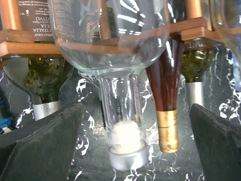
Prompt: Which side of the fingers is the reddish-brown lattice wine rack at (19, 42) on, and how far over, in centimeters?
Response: 8.4 centimeters left

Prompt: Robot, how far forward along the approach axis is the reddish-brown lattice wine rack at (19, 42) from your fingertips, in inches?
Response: approx. 1.2 inches

